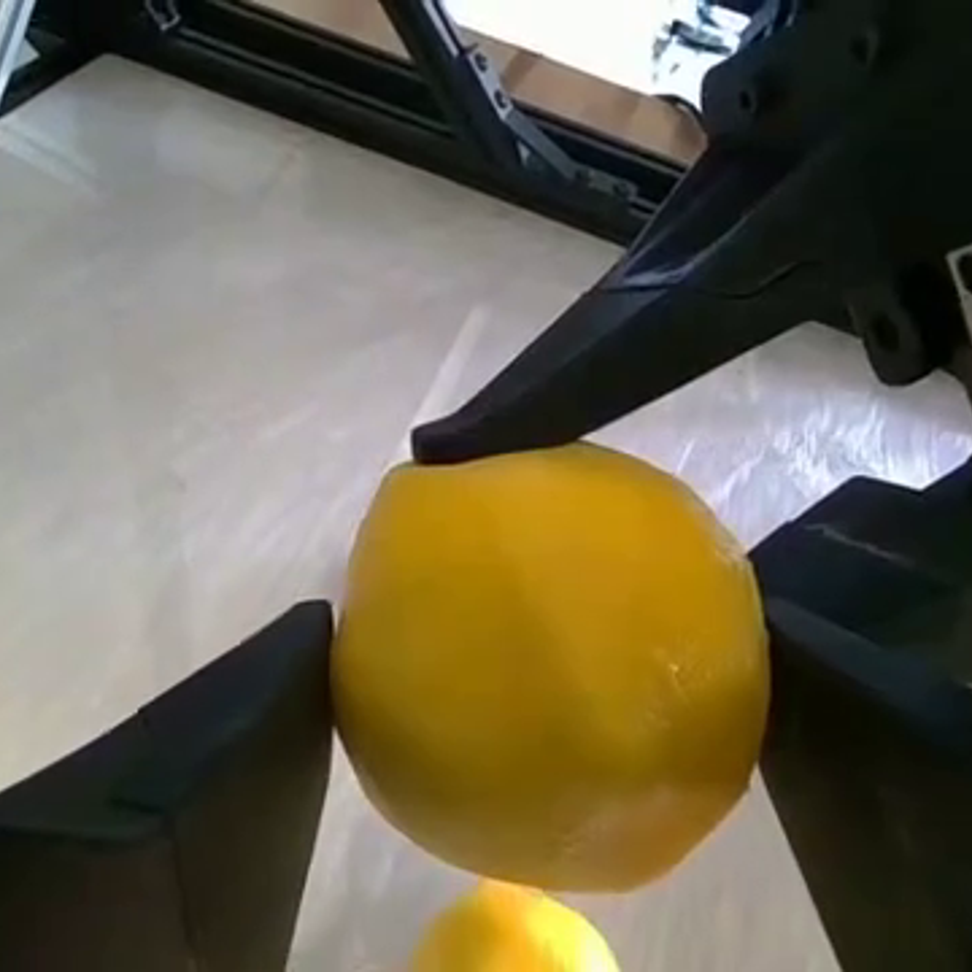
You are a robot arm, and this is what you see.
The estimated width of the lemon is 0.046 metres.
The z-distance from the camera to the lemon is 0.091 metres.
